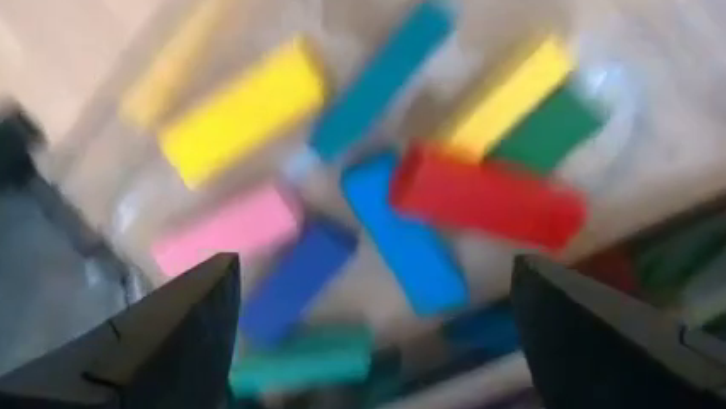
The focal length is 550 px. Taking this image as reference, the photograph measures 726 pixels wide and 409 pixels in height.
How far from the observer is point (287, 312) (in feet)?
0.877

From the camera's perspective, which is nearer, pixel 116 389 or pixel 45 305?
pixel 116 389

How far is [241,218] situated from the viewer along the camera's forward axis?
0.245 metres

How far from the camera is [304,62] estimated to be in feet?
0.690

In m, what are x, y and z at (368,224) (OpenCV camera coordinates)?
(0.002, 0.008, 0.235)

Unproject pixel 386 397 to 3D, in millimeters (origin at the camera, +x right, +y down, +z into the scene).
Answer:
(11, 98, 287)

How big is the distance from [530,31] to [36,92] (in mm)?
220

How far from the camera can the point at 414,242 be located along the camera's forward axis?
23.7 centimetres

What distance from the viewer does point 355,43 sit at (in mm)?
219

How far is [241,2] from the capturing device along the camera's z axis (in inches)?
8.52

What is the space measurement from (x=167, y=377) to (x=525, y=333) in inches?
2.49

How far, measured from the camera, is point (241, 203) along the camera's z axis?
24.2cm

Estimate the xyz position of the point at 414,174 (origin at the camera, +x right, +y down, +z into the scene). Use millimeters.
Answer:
(18, -11, 199)

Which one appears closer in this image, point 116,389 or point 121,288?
point 116,389

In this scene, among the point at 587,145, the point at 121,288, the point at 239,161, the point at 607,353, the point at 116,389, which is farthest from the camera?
the point at 121,288

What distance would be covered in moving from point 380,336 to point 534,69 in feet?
0.510

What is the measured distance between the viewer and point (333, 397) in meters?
0.297

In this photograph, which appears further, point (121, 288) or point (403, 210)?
point (121, 288)

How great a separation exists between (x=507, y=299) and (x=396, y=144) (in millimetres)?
92

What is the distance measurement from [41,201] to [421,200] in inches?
7.92

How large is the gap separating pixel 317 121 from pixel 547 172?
91 millimetres

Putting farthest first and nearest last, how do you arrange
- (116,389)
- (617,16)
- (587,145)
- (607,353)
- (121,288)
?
(121,288)
(587,145)
(617,16)
(607,353)
(116,389)

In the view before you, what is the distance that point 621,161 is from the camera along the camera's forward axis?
22.9cm
